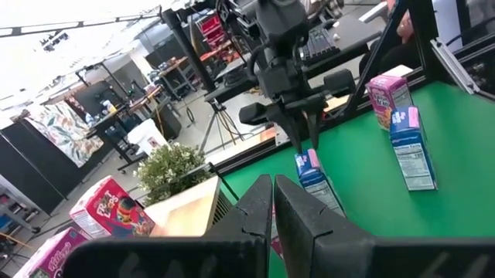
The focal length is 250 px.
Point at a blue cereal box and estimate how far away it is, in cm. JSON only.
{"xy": [407, 138], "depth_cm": 36.1}
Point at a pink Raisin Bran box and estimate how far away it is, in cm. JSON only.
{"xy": [107, 213], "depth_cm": 39.0}
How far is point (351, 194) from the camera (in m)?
0.476
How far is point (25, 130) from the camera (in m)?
3.957
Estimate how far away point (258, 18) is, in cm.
34.1
